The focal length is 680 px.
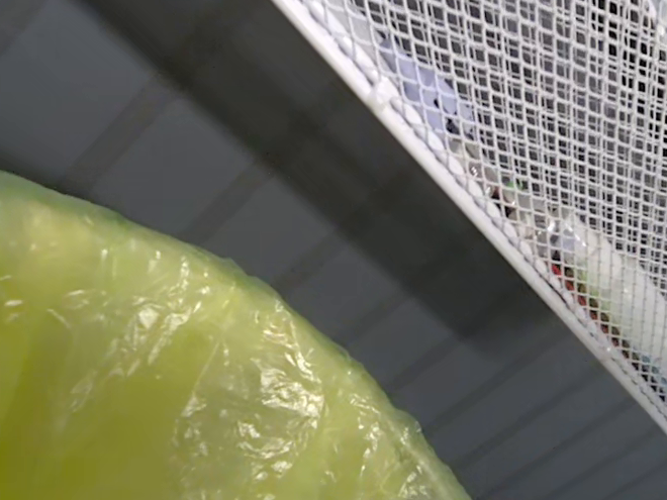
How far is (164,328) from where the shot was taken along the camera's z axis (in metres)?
0.182

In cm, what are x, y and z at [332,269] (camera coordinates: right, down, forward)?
(0.2, 1.2, 37.6)

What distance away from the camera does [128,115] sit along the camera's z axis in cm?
31.0

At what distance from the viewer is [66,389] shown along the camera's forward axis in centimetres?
17.0

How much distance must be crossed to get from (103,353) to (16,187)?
44 mm

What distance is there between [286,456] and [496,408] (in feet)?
0.993

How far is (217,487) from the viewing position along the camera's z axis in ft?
0.647

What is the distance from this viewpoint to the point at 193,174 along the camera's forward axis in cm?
33.1

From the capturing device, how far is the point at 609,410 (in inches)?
19.78

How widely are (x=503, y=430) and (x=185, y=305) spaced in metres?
0.370

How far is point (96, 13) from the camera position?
28.4 cm

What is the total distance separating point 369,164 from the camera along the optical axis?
34.2 cm

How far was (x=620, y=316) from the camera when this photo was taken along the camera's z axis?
0.990 ft

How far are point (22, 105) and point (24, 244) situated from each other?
173 millimetres

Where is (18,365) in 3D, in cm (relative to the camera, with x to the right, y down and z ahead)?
(-7.1, 2.5, 16.0)

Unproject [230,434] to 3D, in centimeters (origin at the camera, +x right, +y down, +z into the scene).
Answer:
(-2.9, 5.1, 19.7)

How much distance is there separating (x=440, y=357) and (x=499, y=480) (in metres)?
0.166
